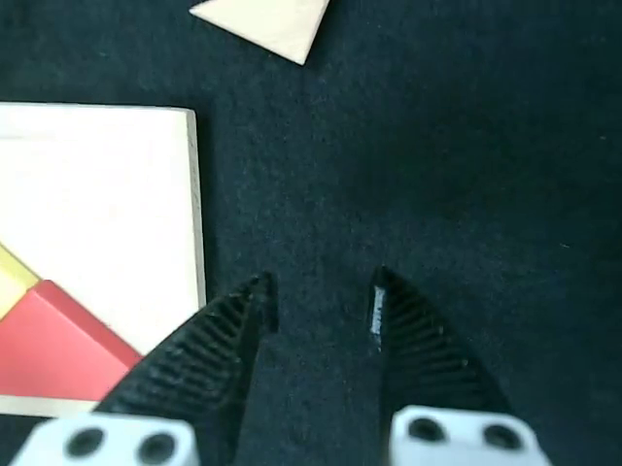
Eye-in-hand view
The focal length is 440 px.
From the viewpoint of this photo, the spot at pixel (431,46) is 13 cm away.
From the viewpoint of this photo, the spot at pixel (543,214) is 15 cm away.
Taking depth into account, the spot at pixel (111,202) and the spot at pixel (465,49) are 12 cm apart.
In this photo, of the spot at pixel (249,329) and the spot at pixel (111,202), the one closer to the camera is the spot at pixel (249,329).
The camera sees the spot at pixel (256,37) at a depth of 13 cm.
